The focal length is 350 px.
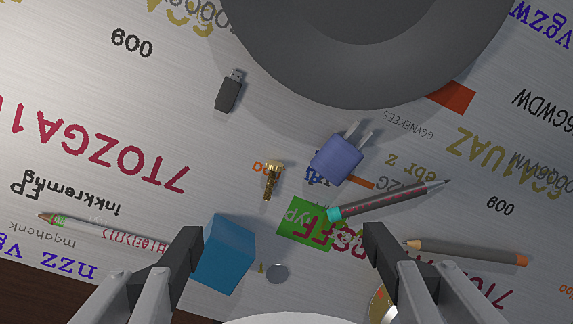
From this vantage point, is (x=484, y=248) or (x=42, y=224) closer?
(x=42, y=224)

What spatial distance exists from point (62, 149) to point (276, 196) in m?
0.159

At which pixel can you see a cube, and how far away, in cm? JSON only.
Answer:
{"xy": [225, 255], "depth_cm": 25.0}

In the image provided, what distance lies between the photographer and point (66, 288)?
1222mm

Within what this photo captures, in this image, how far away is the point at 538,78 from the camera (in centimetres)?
27.1

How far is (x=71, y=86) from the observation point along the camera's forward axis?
0.790ft

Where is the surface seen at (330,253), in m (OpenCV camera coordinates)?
(0.037, 0.078, 0.301)

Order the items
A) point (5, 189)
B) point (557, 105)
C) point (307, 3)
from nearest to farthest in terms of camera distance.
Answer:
point (307, 3), point (5, 189), point (557, 105)

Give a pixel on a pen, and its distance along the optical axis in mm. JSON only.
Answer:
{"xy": [383, 199], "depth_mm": 279}

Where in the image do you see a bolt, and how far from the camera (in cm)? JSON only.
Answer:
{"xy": [271, 176], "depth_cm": 26.5}

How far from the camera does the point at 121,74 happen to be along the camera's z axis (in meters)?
0.241

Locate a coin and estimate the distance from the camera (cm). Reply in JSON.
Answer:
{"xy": [277, 273], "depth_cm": 30.0}

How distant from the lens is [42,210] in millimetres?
266

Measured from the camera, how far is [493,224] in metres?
0.308

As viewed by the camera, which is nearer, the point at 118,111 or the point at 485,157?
the point at 118,111

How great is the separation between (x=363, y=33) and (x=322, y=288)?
212mm

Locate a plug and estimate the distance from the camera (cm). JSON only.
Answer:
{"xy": [338, 156], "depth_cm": 25.5}

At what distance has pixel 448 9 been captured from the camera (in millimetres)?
241

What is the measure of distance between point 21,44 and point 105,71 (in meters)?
0.053

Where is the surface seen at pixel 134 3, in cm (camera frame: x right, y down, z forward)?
(-9.8, -10.2, 22.9)

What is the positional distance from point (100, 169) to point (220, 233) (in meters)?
0.100

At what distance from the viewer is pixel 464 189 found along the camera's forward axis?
295 mm
